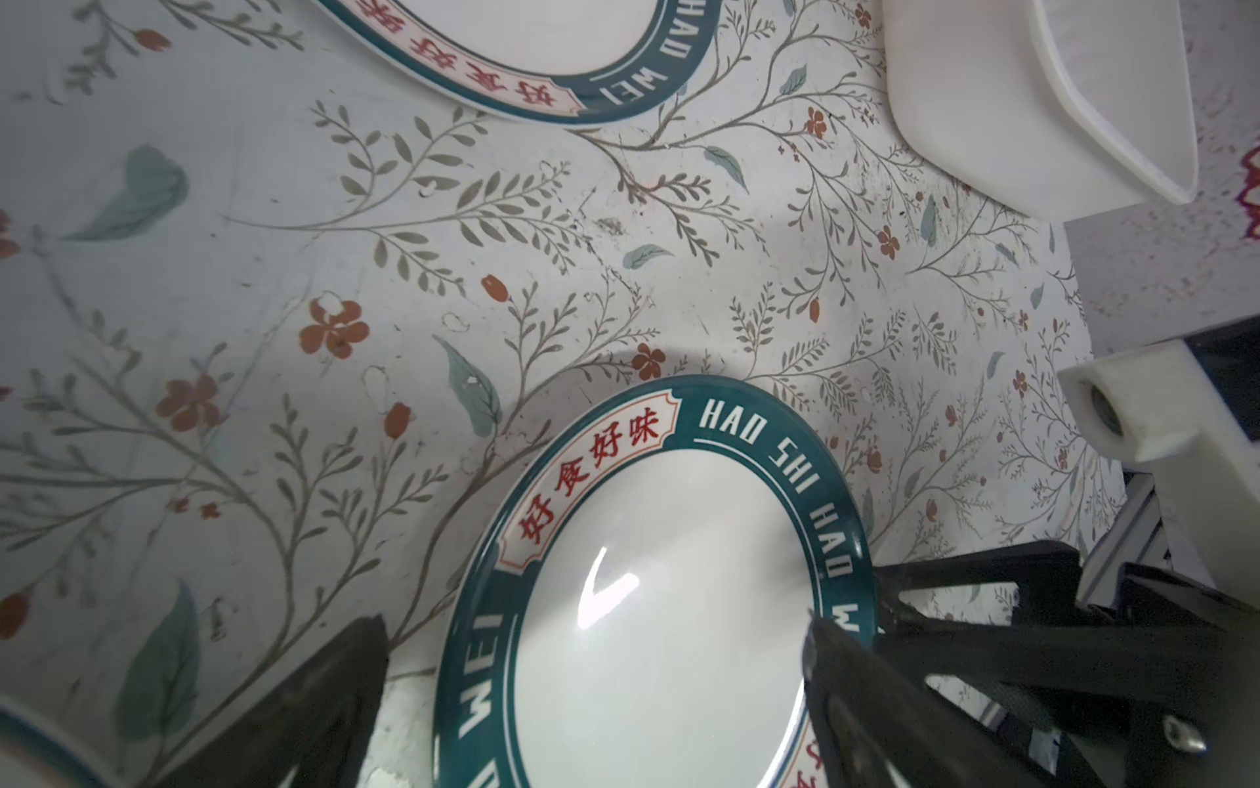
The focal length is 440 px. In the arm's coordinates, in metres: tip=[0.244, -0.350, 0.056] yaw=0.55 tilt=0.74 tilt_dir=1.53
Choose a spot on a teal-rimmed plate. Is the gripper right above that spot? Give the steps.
Teal-rimmed plate: pixel (671, 540)
Spot straight below the gripper: (534, 583)
Gap right in the picture ≈ 0.054 m
Gap up in the picture ≈ 0.007 m
Picture right, in the arm's axes = (cos(yaw), sin(yaw)) = (cos(0.55), sin(0.55)) = (0.853, 0.523)
Picture up, in the arm's axes = (-sin(yaw), cos(yaw)) = (-0.523, 0.853)
Move = gap right × picture right + gap up × picture up = 0.054 × (0.853, 0.523) + 0.007 × (-0.523, 0.853) = (0.042, 0.034) m
Goal = tip + move = (0.244, -0.350) + (0.042, 0.034) = (0.286, -0.316) m
Distance to move = √(0.042² + 0.034²) = 0.054 m
Lined up (within 0.02 m)? 0.054 ≥ 0.02, so no
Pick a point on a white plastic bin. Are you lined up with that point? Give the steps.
White plastic bin: pixel (1039, 94)
Spot straight below the gripper: (534, 583)
Gap right in the picture ≈ 0.221 m
Gap up in the picture ≈ 0.190 m
Picture right, in the arm's axes = (cos(yaw), sin(yaw)) = (cos(0.55), sin(0.55)) = (0.853, 0.523)
Picture up, in the arm's axes = (-sin(yaw), cos(yaw)) = (-0.523, 0.853)
Move = gap right × picture right + gap up × picture up = 0.221 × (0.853, 0.523) + 0.190 × (-0.523, 0.853) = (0.089, 0.278) m
Goal = tip + move = (0.244, -0.350) + (0.089, 0.278) = (0.333, -0.072) m
Distance to move = √(0.089² + 0.278²) = 0.292 m
Lined up (within 0.02 m)? 0.292 ≥ 0.02, so no
